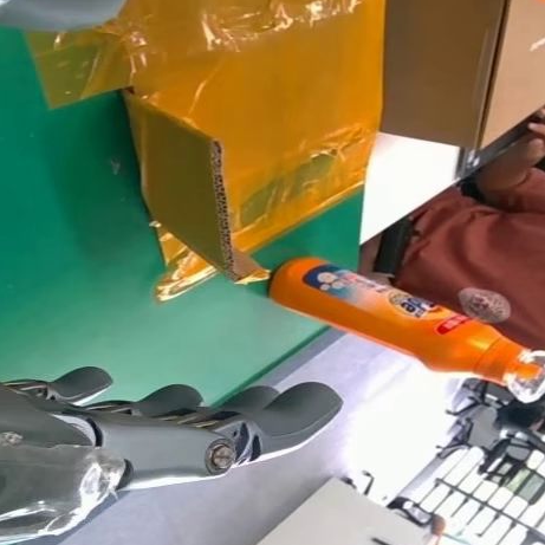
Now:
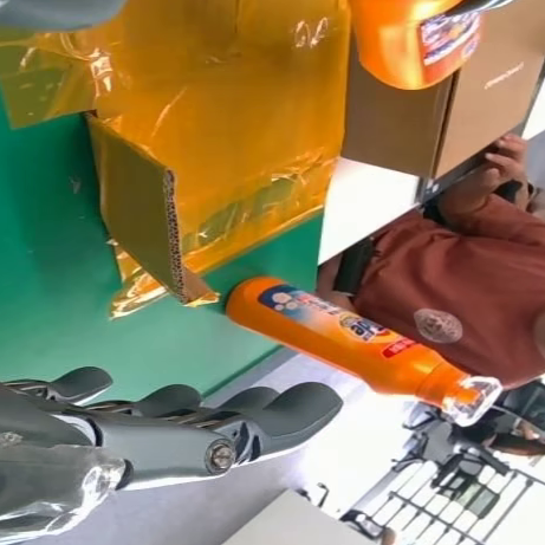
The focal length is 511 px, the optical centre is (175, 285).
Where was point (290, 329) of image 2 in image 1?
[337, 308]
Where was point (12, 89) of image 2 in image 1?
[48, 68]
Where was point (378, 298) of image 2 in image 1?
[421, 279]
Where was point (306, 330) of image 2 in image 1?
[355, 309]
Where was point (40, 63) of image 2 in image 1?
[75, 39]
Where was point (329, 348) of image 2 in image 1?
[379, 326]
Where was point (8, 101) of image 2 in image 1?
[46, 81]
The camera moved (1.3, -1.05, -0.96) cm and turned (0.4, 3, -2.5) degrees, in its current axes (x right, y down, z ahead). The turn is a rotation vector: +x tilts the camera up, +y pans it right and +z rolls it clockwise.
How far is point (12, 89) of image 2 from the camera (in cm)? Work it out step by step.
Match in image 1: (48, 68)
Lens distortion: small
Without the rotation = (48, 68) rotated by (-0.4, -3, 2.5) degrees = (29, 63)
Shift in y = 63 - 89 = -26 px
Pixels from centre = 63 - 285 = -222 px
Depth = (focal length * move down - pixels from centre * move ahead) / shift = (511 * (-1.05) - (-222) * (-0.96)) / (-26) = (-536.55 - 213.12) / (-26) = -749.67 / (-26) = 28.8 cm
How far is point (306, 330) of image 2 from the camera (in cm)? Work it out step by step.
Match in image 1: (355, 309)
Lens distortion: small
Without the rotation = (355, 309) rotated by (-0.4, -3, 2.5) degrees = (324, 319)
Shift in x = 324 - 306 = 18 px
Pixels from centre = 324 - 175 = 149 px
Depth = (focal length * move right - pixels from centre * move ahead) / shift = (511 * 1.3 - 149 * (-0.96)) / 18 = (664.3 - (-143.04)) / 18 = 807.34 / 18 = 44.9 cm
